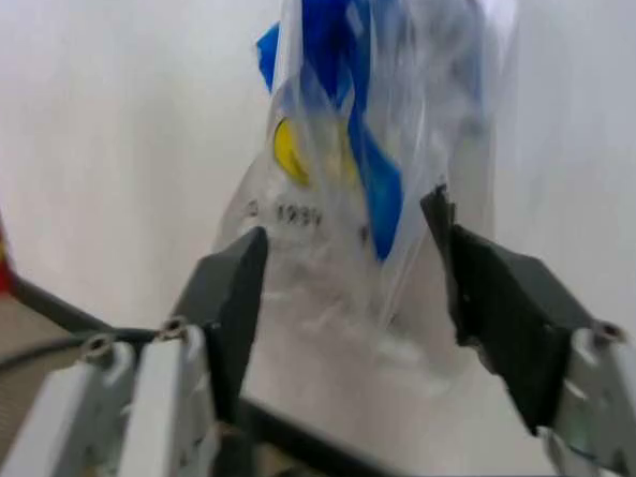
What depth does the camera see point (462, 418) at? 39.5 cm
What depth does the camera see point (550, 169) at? 29.3 cm
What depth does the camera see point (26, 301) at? 80.9 cm
